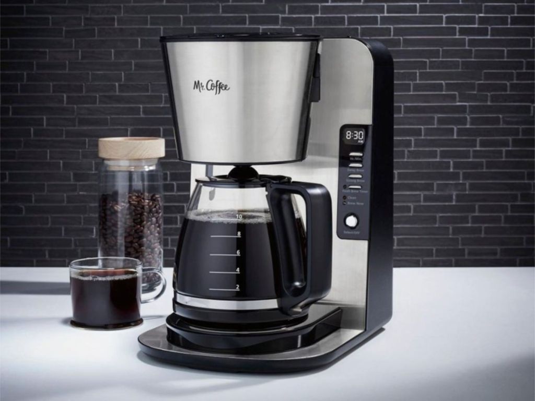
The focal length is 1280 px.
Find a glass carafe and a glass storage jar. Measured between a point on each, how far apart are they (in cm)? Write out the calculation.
Glass carafe: at (252, 249), depth ≈ 132.3 cm
Glass storage jar: at (131, 201), depth ≈ 170.6 cm
Gap in the image plane ≈ 17.3 cm
Depth gap = 170.6 − 132.3 = 38.3 cm
Distance = √(gap in the image plane² + depth gap²) = √(17.3² + 38.3²) = 42.0 cm
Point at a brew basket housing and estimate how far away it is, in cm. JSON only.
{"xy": [242, 96], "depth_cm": 130.2}
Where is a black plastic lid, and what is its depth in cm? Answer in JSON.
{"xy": [242, 37], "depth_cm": 128.8}
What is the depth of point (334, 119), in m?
1.455
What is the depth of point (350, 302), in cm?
146.2
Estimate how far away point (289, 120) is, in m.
1.337
